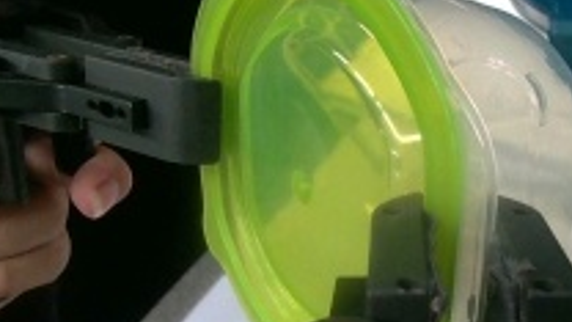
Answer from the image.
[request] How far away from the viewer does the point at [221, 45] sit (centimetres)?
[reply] 17.4
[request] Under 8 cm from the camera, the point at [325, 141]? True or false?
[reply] False
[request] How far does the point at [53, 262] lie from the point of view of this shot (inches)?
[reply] 10.3
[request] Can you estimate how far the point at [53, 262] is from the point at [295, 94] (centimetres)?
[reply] 15.6
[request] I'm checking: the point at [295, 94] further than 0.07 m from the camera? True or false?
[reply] True
